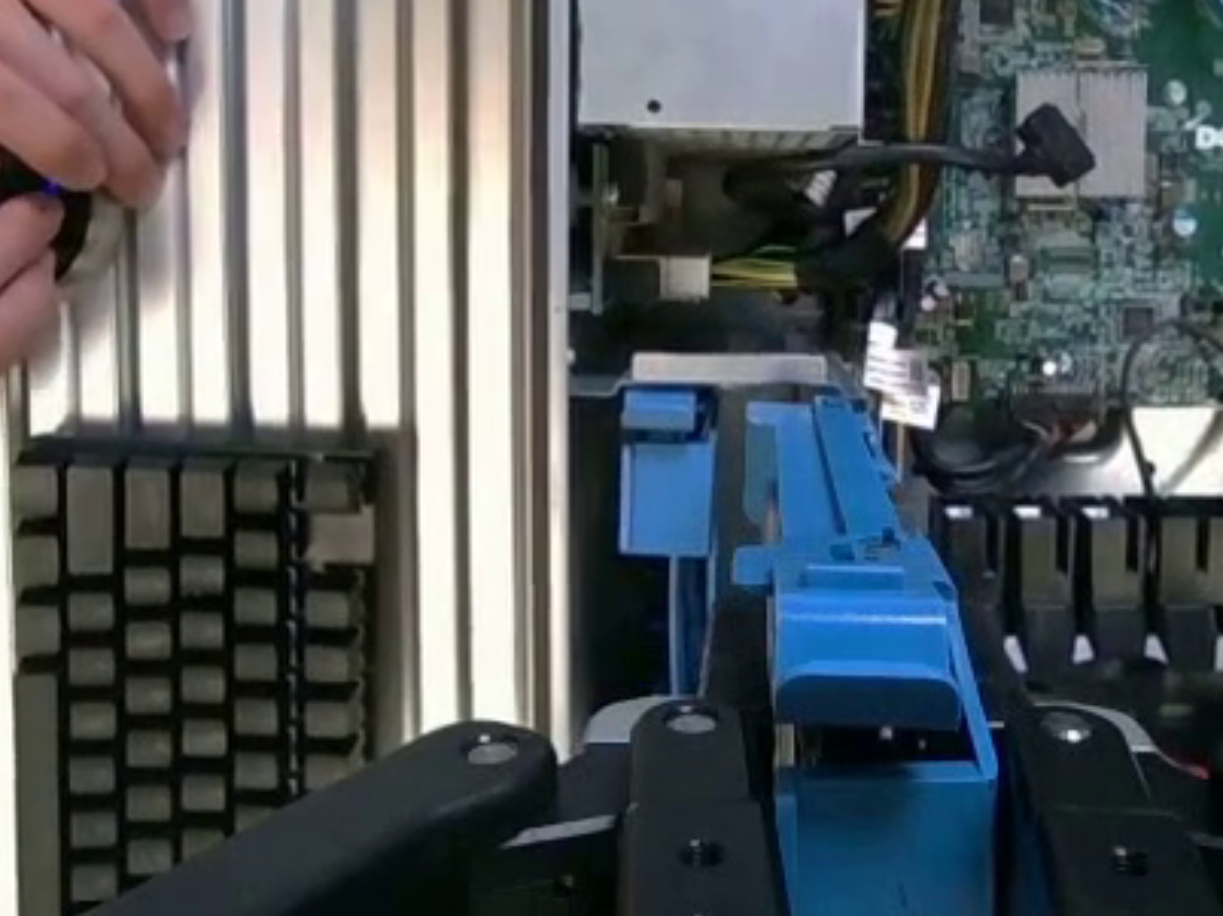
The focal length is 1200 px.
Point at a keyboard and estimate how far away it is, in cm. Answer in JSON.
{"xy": [202, 658], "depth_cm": 40.6}
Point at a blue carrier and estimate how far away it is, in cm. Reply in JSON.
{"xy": [859, 625], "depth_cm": 11.8}
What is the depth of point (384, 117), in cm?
42.9
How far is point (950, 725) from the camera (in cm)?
11.2
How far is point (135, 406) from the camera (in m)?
0.436
